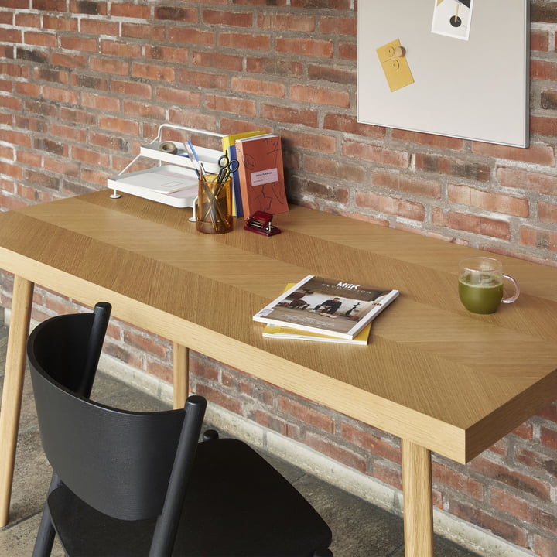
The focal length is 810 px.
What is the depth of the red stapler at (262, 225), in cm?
223.2
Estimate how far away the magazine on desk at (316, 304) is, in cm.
169.9
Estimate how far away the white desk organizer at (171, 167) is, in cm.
256.6
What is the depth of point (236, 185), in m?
2.344
